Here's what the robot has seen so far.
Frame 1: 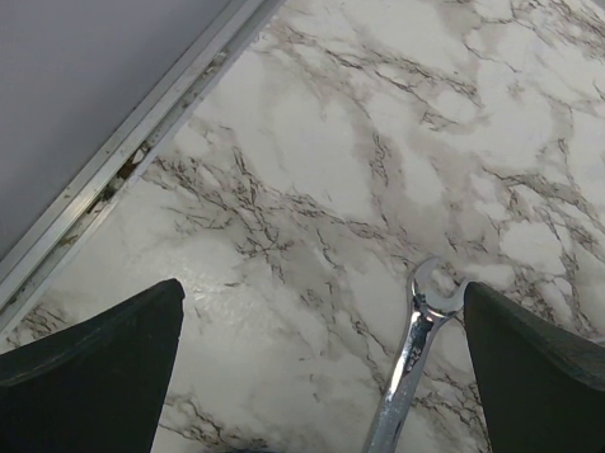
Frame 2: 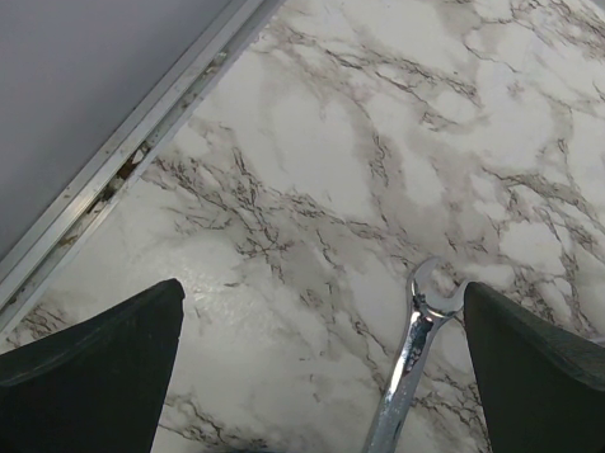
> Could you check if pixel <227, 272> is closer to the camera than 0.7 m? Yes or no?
Yes.
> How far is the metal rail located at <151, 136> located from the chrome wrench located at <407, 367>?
About 0.239 m.
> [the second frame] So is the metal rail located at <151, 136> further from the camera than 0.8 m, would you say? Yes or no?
No.
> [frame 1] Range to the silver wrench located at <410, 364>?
About 0.333 m.
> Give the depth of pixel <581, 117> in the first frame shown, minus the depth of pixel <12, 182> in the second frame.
0.097 m.
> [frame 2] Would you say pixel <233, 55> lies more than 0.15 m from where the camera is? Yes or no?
Yes.
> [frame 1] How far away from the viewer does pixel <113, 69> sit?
About 0.333 m.
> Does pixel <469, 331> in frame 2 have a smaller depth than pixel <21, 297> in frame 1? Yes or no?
Yes.
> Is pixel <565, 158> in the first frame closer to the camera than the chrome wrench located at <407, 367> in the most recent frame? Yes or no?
No.
